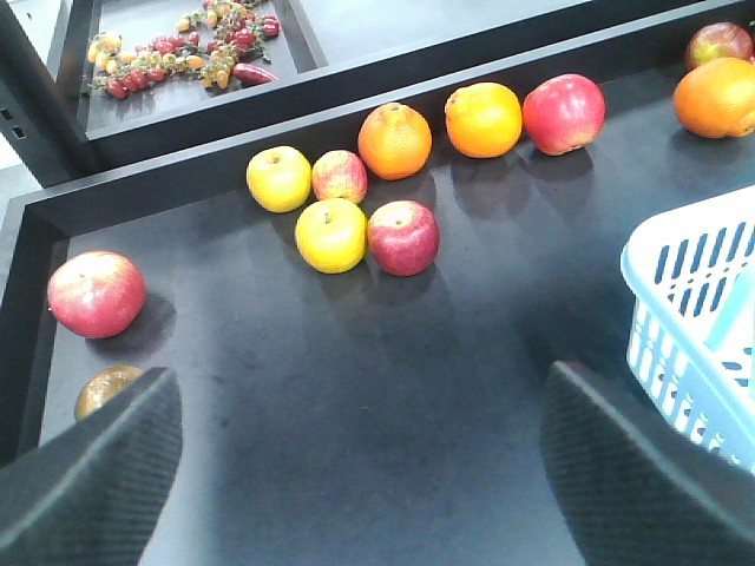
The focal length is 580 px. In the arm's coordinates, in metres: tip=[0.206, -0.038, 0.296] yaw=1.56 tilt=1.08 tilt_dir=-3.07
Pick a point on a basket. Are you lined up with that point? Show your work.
Basket: pixel (688, 256)
Going straight down, the gripper lands: below the picture
Error right in the picture ≈ 0.222 m
Error up in the picture ≈ 0.243 m
Picture right, in the arm's axes = (cos(yaw), sin(yaw)) = (cos(1.56), sin(1.56)) = (0.011, 1.000)
Picture up, in the arm's axes = (-sin(yaw), cos(yaw)) = (-1.000, 0.011)
Move = error right × picture right + error up × picture up = 0.222 × (0.011, 1.000) + 0.243 × (-1.000, 0.011) = (-0.241, 0.225) m
New position = tip + move = (0.206, -0.038) + (-0.241, 0.225) = (-0.035, 0.187) m
Distance to move = √((-0.241)² + 0.225²) = 0.330 m
Lined up (within 0.02 m)? 0.330 ≥ 0.02, so no
